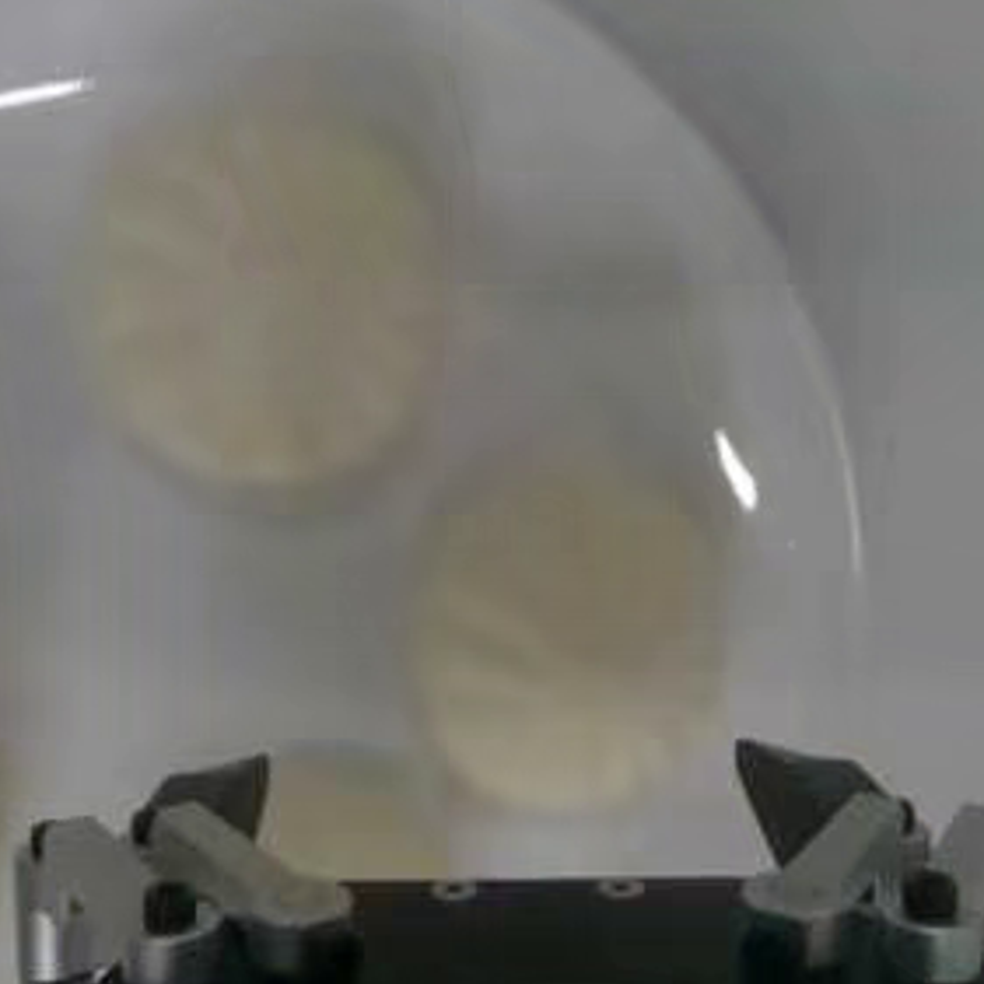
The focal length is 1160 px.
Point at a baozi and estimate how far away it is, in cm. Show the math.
Pixel: (565, 628)
Opposite edges: (567, 456), (567, 807)
Size in the image = 807 - 456 = 351 px
True size: about 8.6 cm
Depth = focal length * true size / size in the image = 1160 * 8.6 / 351 = 28.4 cm
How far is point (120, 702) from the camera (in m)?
0.252
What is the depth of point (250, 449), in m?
0.257
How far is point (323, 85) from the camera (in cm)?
25.2
